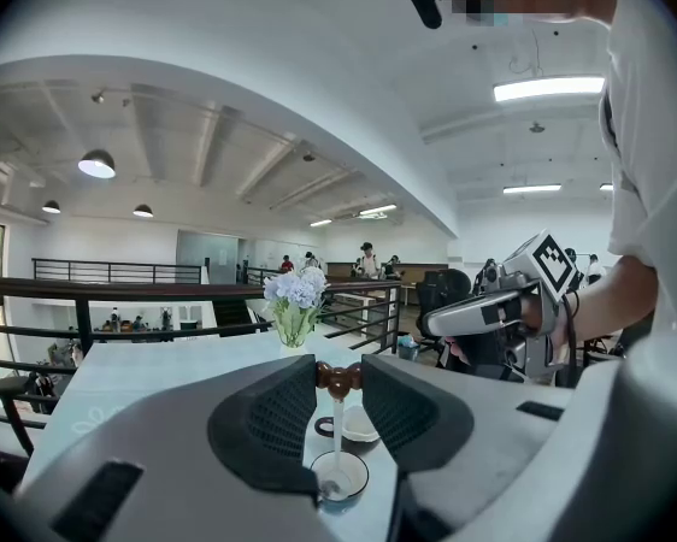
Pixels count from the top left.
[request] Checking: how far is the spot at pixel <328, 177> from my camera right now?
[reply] Depth: 434.1 centimetres.
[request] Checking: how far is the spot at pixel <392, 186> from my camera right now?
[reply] Depth: 204.8 centimetres.
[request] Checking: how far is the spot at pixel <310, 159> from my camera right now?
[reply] Depth: 262.3 centimetres.
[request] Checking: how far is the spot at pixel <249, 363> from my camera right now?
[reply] Depth: 58.8 centimetres.
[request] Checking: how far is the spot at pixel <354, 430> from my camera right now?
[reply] Depth: 28.2 centimetres.
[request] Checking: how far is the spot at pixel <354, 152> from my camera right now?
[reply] Depth: 144.8 centimetres.
